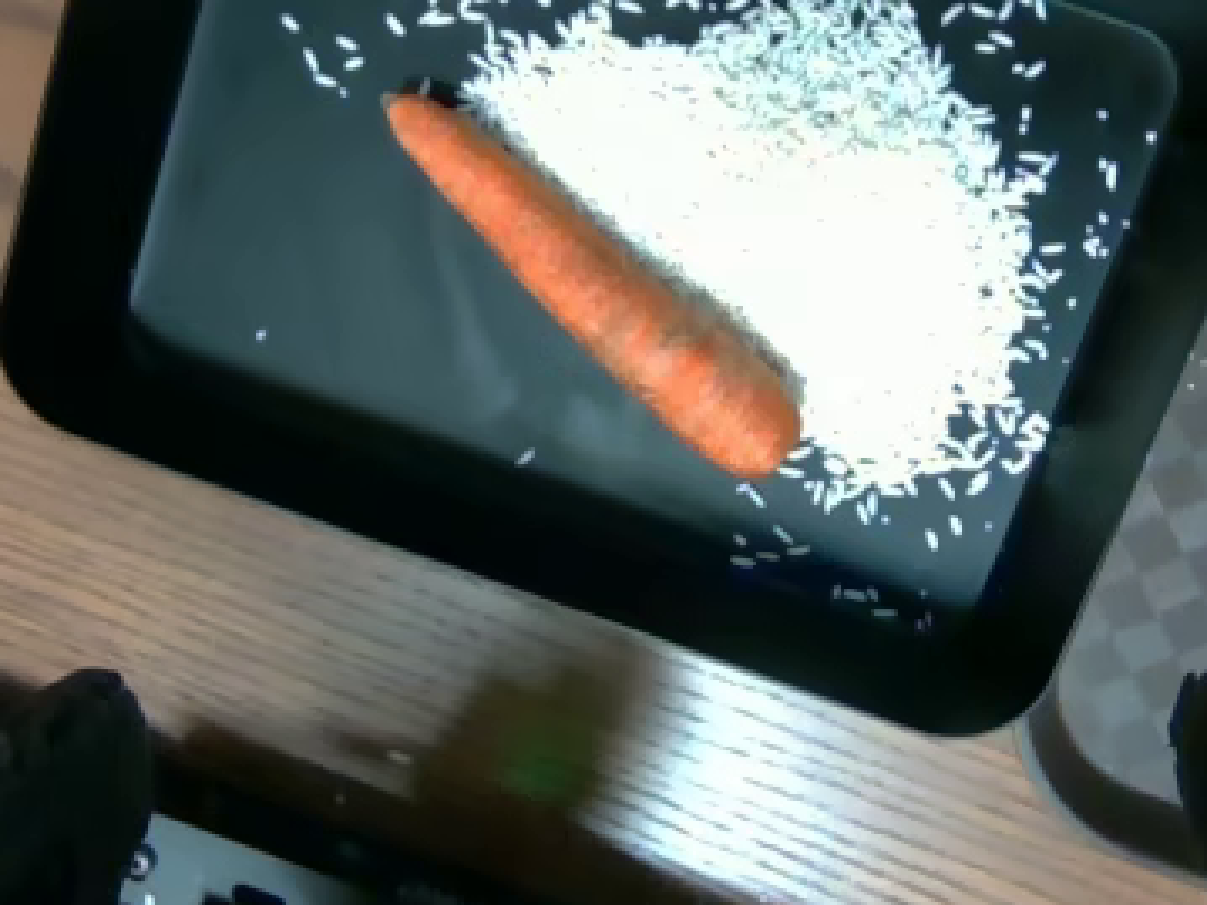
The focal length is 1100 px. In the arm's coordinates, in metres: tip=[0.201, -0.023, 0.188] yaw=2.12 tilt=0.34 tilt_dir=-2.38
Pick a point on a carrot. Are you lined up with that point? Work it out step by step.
Carrot: at (670, 351)
Where the gripper would land: (701, 391)
Error right in the picture ≈ -0.007 m
Error up in the picture ≈ 0.009 m
Picture right, in the arm's axes = (cos(yaw), sin(yaw)) = (cos(2.12), sin(2.12)) = (-0.522, 0.853)
Picture up, in the arm's axes = (-sin(yaw), cos(yaw)) = (-0.853, -0.522)
Move = error right * picture right + error up * picture up = -0.007 * (-0.522, 0.853) + 0.009 * (-0.853, -0.522) = (-0.004, -0.011) m
Goal = tip + move = (0.201, -0.023) + (-0.004, -0.011) = (0.197, -0.034) m
Distance to move = sqrt((-0.004)^2 + (-0.011)^2) = 0.012 m
Lined up (within 0.02 m)? 0.012 < 0.02, so yes
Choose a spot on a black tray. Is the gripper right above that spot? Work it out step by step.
Black tray: at (297, 415)
Where the gripper would land: (701, 391)
Error right in the picture ≈ -0.113 m
Error up in the picture ≈ -0.014 m
Picture right, in the arm's axes = (cos(yaw), sin(yaw)) = (cos(2.12), sin(2.12)) = (-0.522, 0.853)
Picture up, in the arm's axes = (-sin(yaw), cos(yaw)) = (-0.853, -0.522)
Move = error right * picture right + error up * picture up = -0.113 * (-0.522, 0.853) + (-0.014) * (-0.853, -0.522) = (0.071, -0.089) m
Goal = tip + move = (0.201, -0.023) + (0.071, -0.089) = (0.272, -0.112) m
Distance to move = sqrt(0.071^2 + (-0.089)^2) = 0.114 m
Lined up (within 0.02 m)? 0.114 >= 0.02, so no
